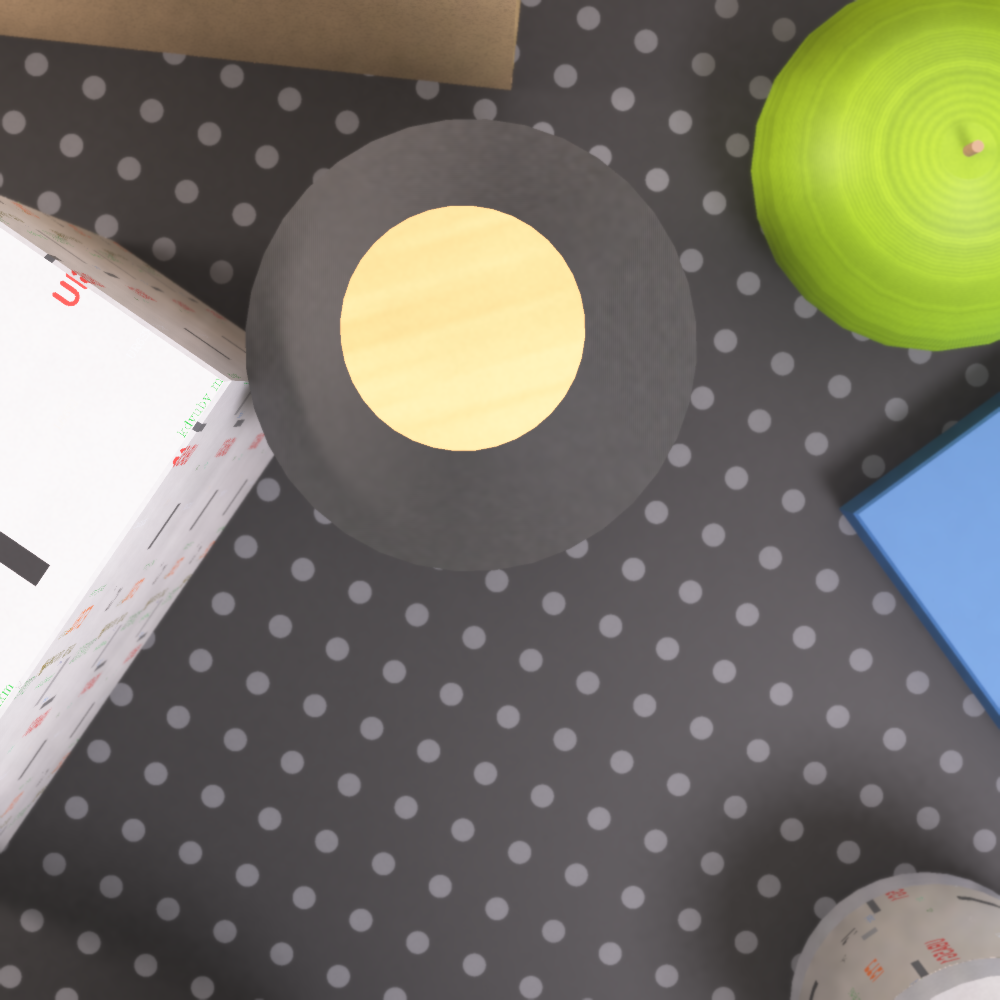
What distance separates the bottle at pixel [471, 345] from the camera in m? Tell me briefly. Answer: 0.309 m, roughly.
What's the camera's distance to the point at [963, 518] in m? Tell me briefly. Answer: Approximately 0.585 m.
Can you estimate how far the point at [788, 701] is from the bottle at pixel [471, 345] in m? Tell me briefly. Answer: About 0.320 m apart.
